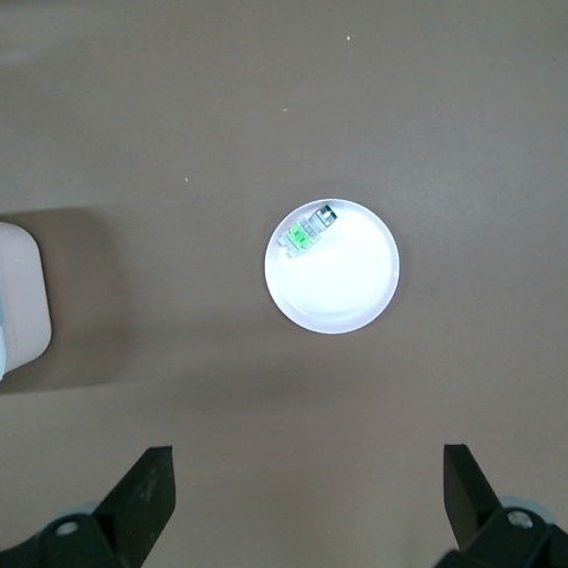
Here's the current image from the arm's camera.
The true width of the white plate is 7.3 inches.
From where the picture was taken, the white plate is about 25.4 inches away.
